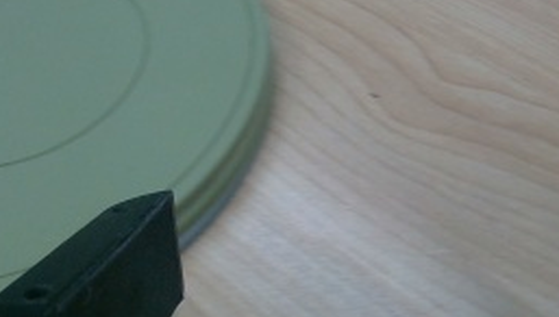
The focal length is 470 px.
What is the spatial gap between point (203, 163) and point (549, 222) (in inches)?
3.96

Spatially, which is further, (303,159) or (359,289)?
(303,159)

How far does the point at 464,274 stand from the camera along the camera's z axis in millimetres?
122

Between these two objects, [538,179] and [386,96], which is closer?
[538,179]

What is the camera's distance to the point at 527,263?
12.1cm

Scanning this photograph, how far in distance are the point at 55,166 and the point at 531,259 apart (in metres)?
0.137

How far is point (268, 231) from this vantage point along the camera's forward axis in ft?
0.451

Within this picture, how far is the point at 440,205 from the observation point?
134mm

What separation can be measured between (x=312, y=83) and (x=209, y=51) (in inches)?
1.40

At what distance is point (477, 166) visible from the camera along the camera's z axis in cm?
14.0

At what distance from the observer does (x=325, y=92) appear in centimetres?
16.4

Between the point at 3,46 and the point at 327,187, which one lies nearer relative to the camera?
the point at 327,187

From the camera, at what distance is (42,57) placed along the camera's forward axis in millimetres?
169

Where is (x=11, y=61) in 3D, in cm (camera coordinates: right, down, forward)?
(-8.6, -3.1, 16.9)

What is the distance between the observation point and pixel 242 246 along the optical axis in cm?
13.6

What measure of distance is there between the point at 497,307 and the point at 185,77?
11.5cm

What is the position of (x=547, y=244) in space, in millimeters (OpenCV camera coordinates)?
(75, 24, 123)

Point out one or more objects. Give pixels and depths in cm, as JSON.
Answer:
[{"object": "plate", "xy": [51, 105], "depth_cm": 15.7}]
